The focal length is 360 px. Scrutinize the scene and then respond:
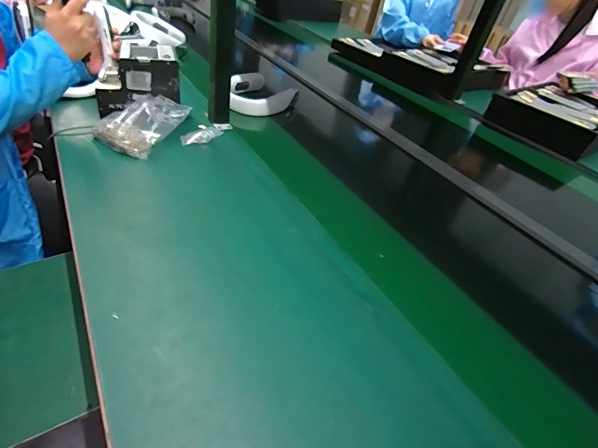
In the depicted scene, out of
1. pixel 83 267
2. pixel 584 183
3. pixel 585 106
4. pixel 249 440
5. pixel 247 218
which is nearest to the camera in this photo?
pixel 249 440

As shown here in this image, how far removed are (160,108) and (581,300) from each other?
1.911 m

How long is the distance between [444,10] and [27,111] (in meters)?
1.954

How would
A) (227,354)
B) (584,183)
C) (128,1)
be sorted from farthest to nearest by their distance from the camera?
(128,1) → (584,183) → (227,354)

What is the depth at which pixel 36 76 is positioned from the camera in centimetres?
64.3

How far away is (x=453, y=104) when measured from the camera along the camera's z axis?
4.439ft

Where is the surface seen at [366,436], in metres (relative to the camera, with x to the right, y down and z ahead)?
(0.069, 0.226, 0.386)

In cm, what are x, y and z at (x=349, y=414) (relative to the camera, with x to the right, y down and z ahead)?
(5.4, 21.1, 40.0)

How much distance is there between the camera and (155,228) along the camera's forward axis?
1.777 ft

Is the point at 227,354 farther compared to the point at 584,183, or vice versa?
the point at 584,183

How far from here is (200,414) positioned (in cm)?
36.3

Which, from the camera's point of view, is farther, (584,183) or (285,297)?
(584,183)

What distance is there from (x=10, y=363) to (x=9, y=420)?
0.337ft

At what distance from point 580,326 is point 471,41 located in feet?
4.262

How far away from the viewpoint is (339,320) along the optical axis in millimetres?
485

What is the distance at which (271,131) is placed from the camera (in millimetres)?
1000

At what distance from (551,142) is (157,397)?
1.256 meters

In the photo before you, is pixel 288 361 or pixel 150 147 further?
pixel 150 147

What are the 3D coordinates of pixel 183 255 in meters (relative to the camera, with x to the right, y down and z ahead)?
(-0.174, 0.047, 0.516)

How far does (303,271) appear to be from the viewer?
0.536 metres

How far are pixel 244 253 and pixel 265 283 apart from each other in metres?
0.065

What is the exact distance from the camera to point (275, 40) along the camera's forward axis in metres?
2.651

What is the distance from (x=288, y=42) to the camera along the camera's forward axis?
8.644 feet
